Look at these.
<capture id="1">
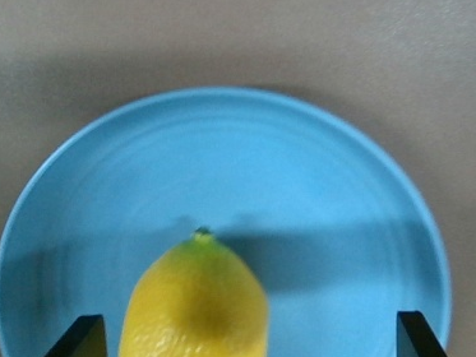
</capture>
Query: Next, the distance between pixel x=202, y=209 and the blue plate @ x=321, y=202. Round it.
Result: 2 inches
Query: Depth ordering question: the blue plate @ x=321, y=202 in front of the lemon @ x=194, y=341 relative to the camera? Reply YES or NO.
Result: NO
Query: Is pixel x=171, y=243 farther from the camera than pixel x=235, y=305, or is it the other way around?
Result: pixel x=171, y=243
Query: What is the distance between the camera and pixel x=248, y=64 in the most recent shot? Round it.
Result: 9 inches
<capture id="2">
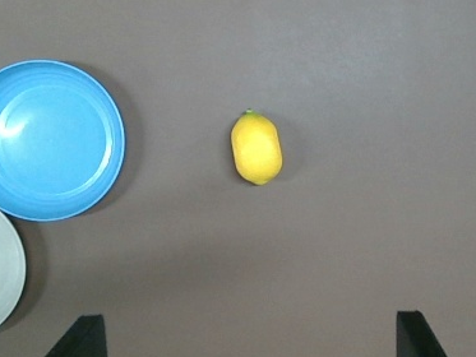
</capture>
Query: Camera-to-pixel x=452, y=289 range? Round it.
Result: 26 inches
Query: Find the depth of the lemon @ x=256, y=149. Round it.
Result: 23 inches
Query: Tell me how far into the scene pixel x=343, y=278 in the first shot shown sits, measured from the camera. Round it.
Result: 9 inches
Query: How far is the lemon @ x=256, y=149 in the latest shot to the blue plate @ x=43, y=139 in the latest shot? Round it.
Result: 11 inches
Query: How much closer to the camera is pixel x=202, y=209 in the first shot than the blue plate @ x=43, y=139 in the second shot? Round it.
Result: 16 inches
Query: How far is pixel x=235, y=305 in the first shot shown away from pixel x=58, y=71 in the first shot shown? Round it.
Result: 5 inches
